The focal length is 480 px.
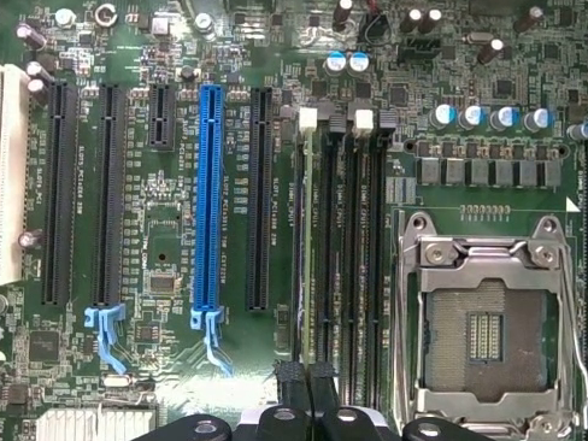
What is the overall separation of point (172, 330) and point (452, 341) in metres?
0.116

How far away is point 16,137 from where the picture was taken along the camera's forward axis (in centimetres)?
18.5

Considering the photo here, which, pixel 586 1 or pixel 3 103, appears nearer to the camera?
pixel 3 103

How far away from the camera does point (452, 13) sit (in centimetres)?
20.2

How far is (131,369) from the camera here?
19.5 cm

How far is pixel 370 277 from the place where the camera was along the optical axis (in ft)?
0.652

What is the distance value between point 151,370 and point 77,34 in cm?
14.4

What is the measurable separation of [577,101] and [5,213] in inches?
9.54

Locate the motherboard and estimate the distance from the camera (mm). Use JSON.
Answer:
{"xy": [169, 257], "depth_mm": 196}

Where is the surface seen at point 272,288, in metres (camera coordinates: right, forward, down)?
(-0.009, 0.198, 0.028)

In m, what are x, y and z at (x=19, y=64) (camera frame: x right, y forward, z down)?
(-0.115, 0.192, -0.066)

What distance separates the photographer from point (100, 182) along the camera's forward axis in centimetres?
19.3

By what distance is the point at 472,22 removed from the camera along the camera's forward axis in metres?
0.203

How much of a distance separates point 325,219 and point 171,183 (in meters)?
0.066

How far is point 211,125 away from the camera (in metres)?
0.190

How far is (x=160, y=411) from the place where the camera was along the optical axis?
0.643 ft

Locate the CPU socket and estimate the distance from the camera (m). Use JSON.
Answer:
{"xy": [487, 327], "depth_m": 0.200}
